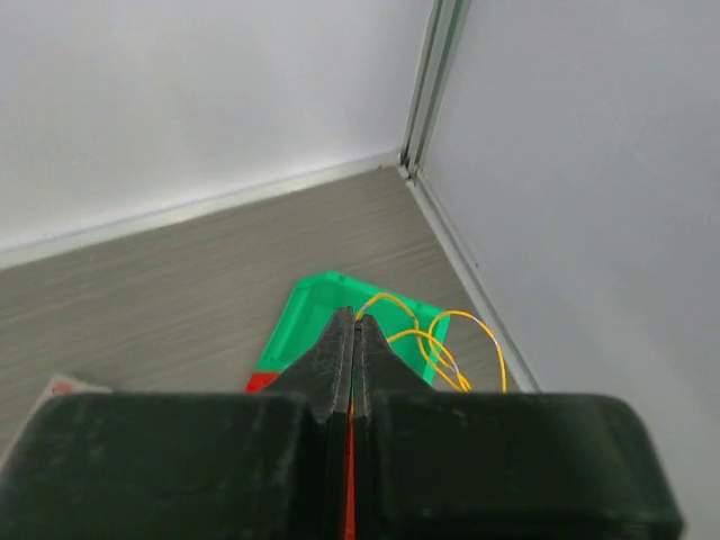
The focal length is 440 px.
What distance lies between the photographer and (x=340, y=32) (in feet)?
1.612

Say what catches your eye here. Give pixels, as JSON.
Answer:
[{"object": "thin orange-yellow cable", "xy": [449, 313]}]

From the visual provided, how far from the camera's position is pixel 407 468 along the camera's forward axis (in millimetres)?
32

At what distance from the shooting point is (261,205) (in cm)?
61.8

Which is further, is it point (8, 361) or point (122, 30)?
point (8, 361)

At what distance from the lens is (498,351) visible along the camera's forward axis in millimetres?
519

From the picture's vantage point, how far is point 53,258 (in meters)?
0.553

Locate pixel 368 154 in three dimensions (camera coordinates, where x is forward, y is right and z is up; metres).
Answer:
(0.681, 0.010, 0.177)

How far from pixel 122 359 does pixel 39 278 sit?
0.527 feet

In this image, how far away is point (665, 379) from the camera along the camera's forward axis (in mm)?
381

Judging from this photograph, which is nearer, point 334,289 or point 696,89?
point 696,89

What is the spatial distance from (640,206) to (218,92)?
0.440m

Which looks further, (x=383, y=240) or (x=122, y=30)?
(x=383, y=240)

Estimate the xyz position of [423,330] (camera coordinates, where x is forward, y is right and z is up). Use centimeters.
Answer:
(49.1, 6.9, -6.7)

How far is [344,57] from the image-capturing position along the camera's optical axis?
521mm

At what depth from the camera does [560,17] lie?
1.220 feet

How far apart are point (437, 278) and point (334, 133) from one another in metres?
0.248

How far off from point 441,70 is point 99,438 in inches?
23.63
